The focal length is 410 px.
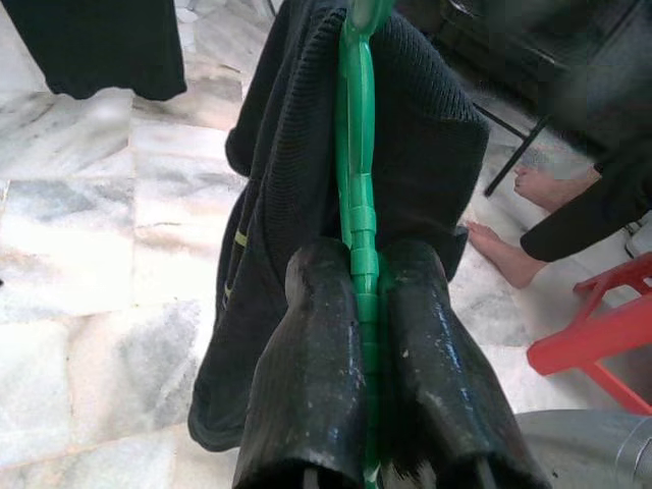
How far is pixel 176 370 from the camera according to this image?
77.8cm

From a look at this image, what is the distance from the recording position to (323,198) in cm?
12.5

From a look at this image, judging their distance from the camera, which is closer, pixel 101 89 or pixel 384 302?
pixel 384 302

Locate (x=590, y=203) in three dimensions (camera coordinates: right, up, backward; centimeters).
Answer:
(54.5, 9.4, -83.4)

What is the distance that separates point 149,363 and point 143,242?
0.891 feet

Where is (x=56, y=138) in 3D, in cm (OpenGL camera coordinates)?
(-66.5, 27.3, -99.5)

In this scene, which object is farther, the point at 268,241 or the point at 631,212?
the point at 631,212

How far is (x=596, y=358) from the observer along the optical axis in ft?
2.747

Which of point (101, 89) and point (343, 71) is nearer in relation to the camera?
point (343, 71)

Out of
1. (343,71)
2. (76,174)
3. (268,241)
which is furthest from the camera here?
(76,174)

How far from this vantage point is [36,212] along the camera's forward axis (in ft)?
2.897

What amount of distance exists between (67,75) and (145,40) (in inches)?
9.27

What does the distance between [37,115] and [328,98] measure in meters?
1.210

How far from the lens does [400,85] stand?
10.3 centimetres

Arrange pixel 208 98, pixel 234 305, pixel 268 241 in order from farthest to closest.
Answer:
1. pixel 208 98
2. pixel 234 305
3. pixel 268 241

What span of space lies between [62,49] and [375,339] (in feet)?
3.776

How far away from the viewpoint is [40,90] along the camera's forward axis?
1.071 meters

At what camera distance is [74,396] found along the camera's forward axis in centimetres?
71.7

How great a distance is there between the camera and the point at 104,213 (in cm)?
91.6

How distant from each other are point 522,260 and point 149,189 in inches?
36.54

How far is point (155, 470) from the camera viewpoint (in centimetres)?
69.1

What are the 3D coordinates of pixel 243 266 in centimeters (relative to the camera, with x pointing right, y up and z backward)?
(-3.2, -0.7, -15.7)

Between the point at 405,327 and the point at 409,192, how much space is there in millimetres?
65
